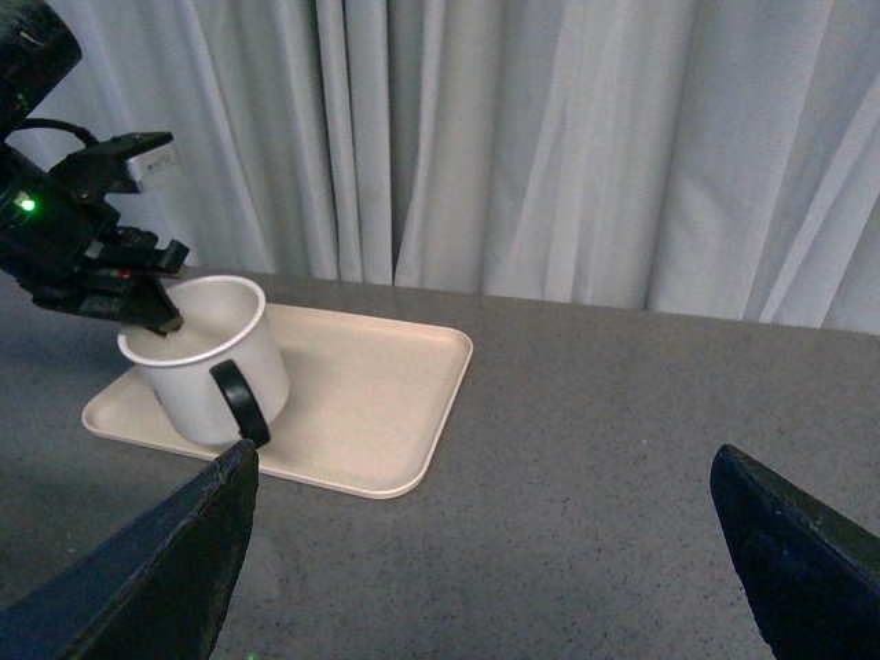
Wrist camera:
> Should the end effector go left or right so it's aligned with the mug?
left
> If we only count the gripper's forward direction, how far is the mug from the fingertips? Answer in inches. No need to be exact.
9
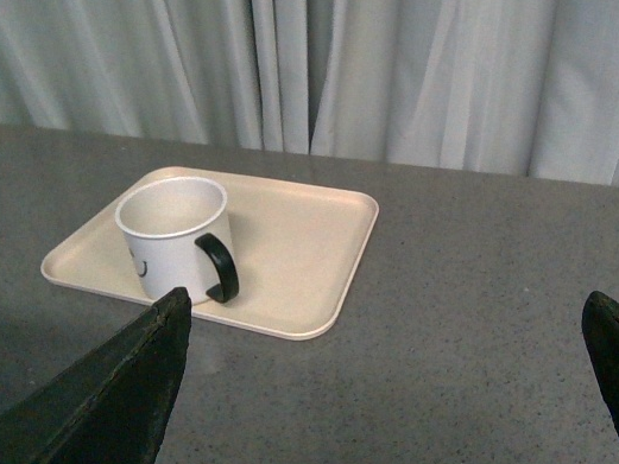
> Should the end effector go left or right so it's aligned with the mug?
left
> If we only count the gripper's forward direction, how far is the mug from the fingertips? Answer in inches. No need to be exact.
12
